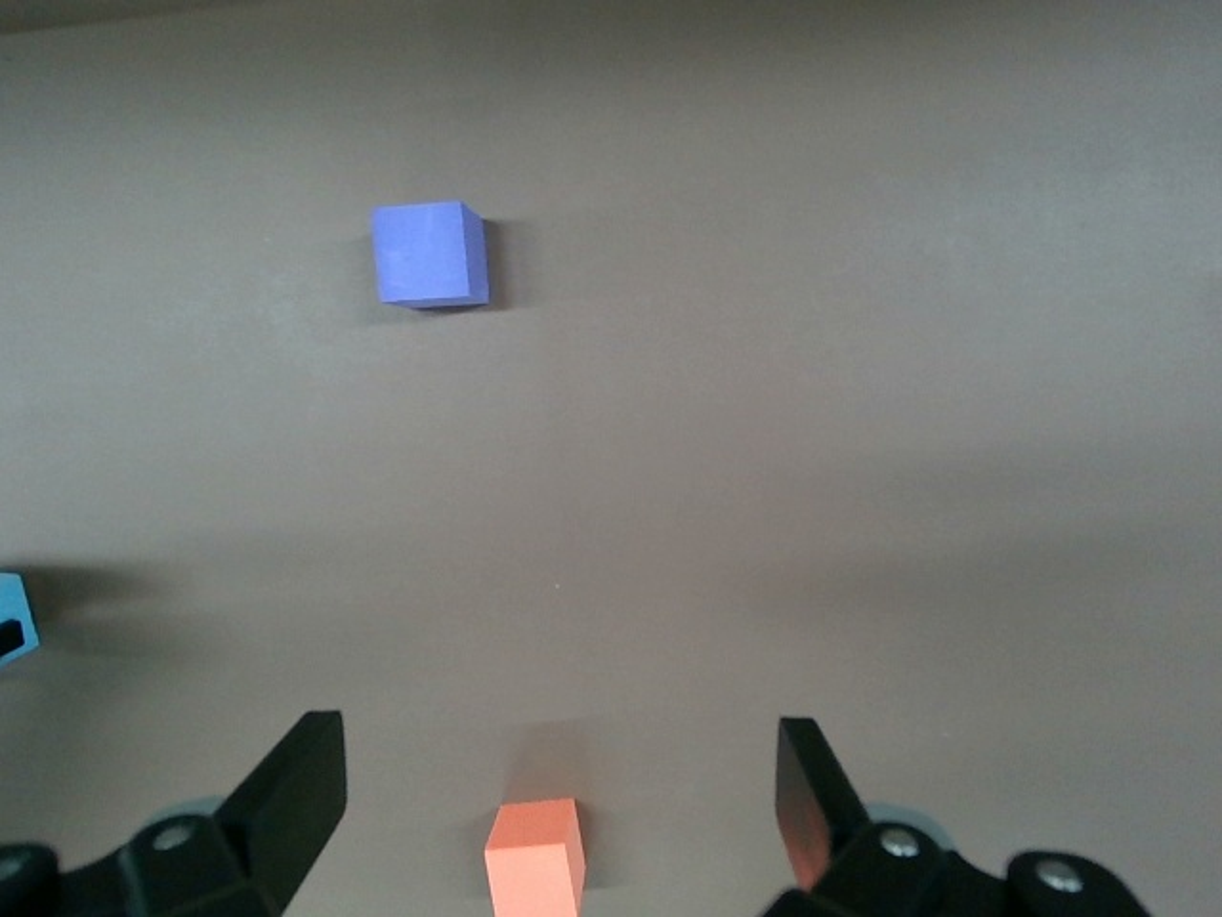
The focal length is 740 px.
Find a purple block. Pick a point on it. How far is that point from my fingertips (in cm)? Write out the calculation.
Where the fingertips would meet: at (567, 730), depth: about 16.4 cm
Purple block: at (430, 255), depth: about 47.0 cm
Ahead = object depth - fingertip depth = 47.0 - 16.4 = 30.6 cm
Right of the fingertips: about -10.7 cm
Down from the fingertips: about -19.1 cm
Total distance = sqrt(ahead^2 + right^2 + down^2) = sqrt(30.6^2 + (-10.7)^2 + (-19.1)^2) = 37.6 cm
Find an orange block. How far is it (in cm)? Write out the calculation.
Position in the image: (537, 862)
Edge pixels: (485, 857), (583, 857)
Apparent size = 583 - 485 = 98 px
True size: about 7.4 cm
Distance = focal length * true size / apparent size = 740 * 7.4 / 98 = 55.9 cm
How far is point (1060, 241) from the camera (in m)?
0.511
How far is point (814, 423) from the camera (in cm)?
53.6
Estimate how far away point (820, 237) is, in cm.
51.8
